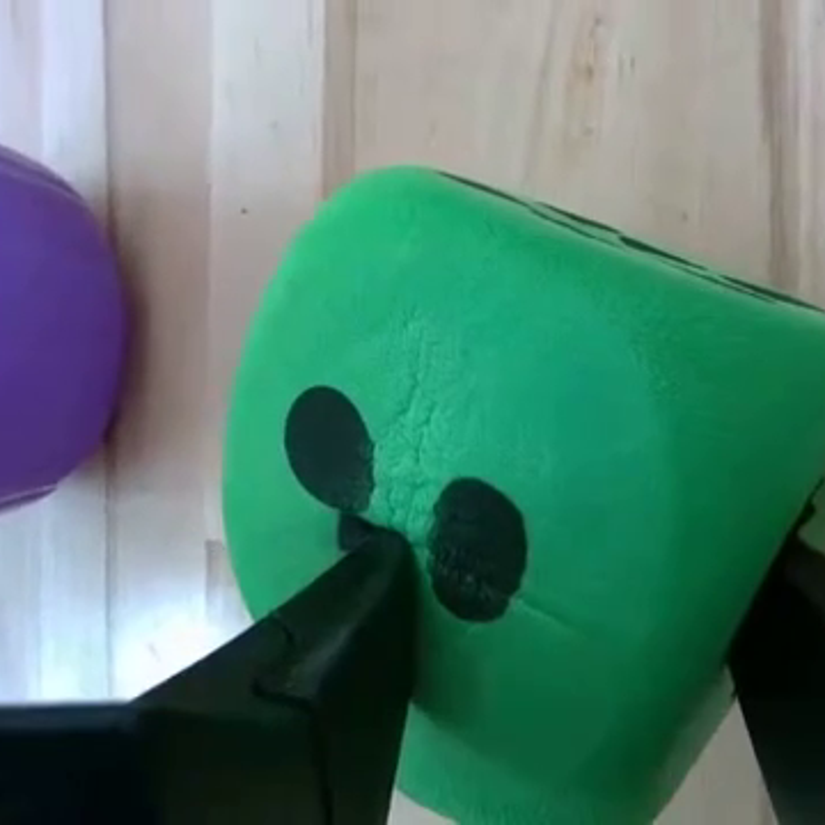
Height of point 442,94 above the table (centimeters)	0.0
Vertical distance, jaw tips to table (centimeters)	4.2
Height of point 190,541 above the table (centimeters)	0.0
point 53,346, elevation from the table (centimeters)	1.8
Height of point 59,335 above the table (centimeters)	1.7
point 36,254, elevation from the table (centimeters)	2.3
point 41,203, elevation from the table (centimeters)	1.9
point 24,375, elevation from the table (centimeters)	2.5
